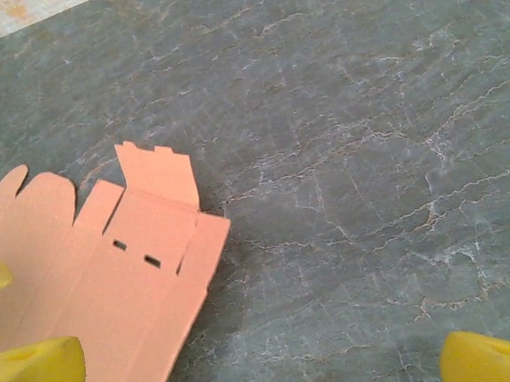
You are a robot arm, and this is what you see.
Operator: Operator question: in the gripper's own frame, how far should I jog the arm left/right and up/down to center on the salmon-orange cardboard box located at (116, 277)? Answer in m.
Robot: Left 0.111 metres, then down 0.091 metres
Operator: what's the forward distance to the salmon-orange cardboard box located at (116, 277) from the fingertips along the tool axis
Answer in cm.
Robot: Roughly 15.8 centimetres
